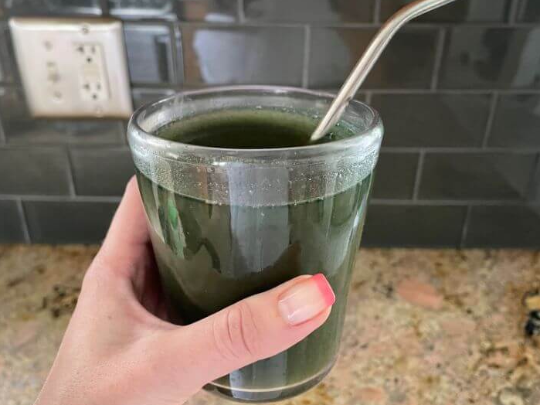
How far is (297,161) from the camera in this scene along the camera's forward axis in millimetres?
337

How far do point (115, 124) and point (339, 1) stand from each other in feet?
1.02

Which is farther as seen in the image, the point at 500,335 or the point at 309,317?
the point at 500,335

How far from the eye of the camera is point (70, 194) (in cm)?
73

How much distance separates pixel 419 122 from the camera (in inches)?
26.7

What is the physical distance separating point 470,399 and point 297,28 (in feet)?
1.43

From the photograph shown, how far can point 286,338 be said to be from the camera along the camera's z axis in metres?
0.36

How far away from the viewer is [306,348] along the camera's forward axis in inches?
16.8

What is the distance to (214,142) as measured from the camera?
424 mm

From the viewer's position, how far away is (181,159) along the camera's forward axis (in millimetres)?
347

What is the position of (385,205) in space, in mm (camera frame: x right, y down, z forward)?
(155, 4, 736)

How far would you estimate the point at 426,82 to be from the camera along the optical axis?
653 mm

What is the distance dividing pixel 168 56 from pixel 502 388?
510mm

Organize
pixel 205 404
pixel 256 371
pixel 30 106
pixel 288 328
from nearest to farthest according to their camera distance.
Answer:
1. pixel 288 328
2. pixel 256 371
3. pixel 205 404
4. pixel 30 106

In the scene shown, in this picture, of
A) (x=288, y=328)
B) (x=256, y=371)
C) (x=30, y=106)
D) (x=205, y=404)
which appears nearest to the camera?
(x=288, y=328)

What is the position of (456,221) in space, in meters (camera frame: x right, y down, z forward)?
(0.25, 0.03, 0.75)

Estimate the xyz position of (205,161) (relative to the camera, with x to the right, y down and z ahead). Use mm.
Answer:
(-40, -25, 339)

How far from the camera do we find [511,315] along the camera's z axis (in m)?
0.65

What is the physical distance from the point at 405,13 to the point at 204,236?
206 millimetres

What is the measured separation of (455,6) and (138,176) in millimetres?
422

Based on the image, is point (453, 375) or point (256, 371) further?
point (453, 375)

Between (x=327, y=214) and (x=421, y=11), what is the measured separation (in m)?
0.16

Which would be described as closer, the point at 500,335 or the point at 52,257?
the point at 500,335
